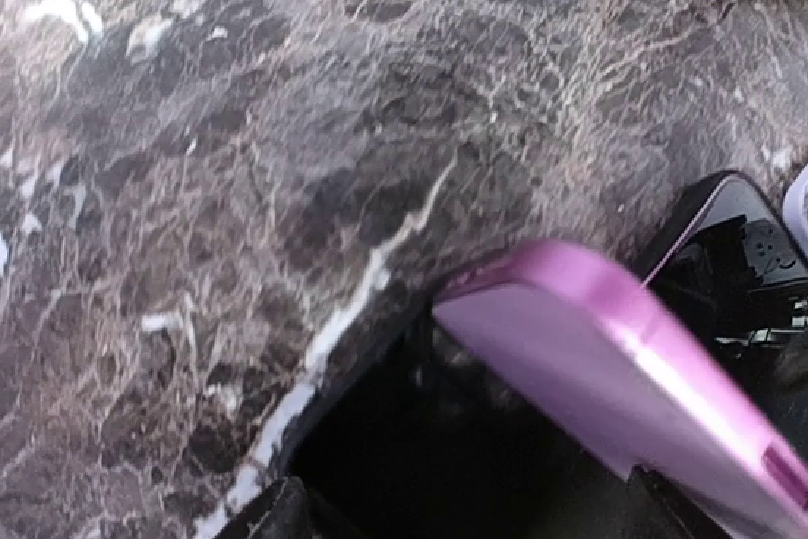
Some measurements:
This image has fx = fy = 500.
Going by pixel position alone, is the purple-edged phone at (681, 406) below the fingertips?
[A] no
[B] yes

[A] no

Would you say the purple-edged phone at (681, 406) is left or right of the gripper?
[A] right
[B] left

[A] right

